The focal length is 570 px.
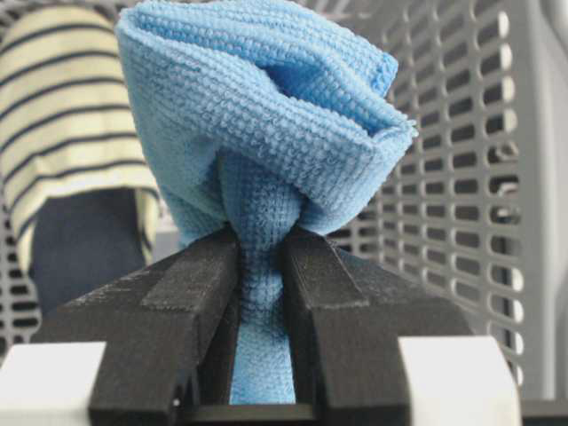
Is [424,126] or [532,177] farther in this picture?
[424,126]

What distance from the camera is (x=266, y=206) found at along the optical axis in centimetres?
13.0

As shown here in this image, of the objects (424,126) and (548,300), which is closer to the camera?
(548,300)

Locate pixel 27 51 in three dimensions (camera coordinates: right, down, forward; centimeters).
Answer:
(-16.4, -10.5, 37.4)

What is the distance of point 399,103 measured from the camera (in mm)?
440

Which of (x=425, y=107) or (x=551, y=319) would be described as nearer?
(x=551, y=319)

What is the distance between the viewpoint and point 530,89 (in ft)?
0.947

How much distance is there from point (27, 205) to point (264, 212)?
0.964ft

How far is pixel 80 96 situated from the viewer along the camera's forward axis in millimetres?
372

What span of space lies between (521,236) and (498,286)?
0.130 feet

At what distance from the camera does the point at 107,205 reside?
0.414 m

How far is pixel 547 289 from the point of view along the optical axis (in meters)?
0.292

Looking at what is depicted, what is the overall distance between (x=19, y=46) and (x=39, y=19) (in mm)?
22

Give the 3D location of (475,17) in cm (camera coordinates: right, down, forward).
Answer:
(12.1, -11.5, 33.8)

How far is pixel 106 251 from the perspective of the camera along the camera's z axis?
41.0cm

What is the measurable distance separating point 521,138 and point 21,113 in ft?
1.016

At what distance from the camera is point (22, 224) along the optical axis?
1.255 feet

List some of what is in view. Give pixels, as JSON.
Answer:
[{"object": "blue cloth", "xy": [267, 116]}]
